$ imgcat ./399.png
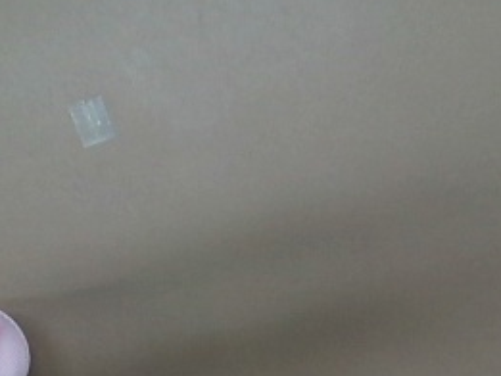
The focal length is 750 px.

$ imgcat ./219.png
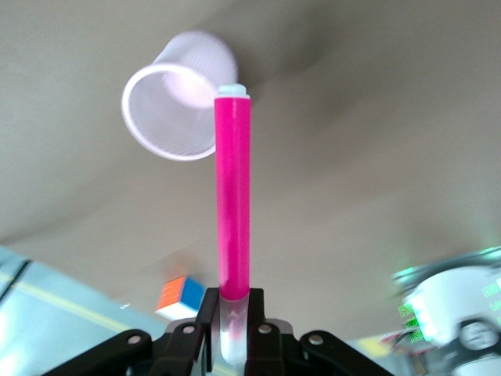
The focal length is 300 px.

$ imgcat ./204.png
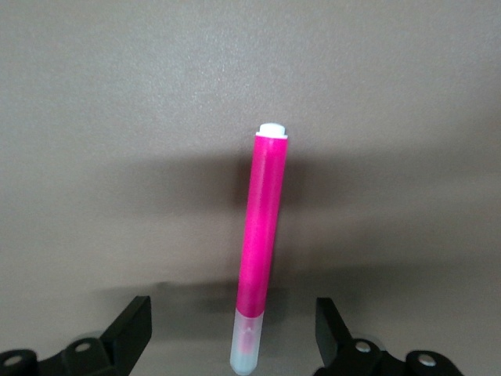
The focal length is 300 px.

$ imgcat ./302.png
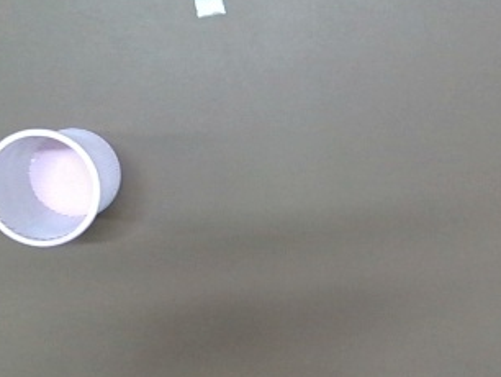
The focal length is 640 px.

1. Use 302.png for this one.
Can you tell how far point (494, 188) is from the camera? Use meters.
~0.584 m
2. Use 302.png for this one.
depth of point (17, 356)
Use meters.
~0.609 m
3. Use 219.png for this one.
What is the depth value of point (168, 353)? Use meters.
~0.099 m
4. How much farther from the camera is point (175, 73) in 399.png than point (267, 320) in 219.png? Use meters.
0.392 m
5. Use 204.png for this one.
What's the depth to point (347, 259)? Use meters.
~0.159 m
